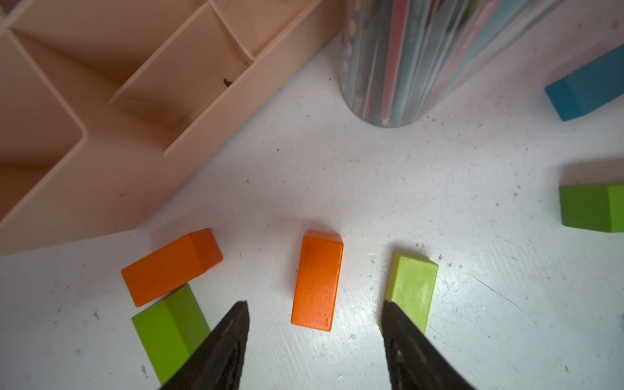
[INFO] the orange block near (185, 259) grip opening: 3 cm.
[INFO] the orange block near (185, 259) to the dark green block near (172, 327) dist: 5 cm.
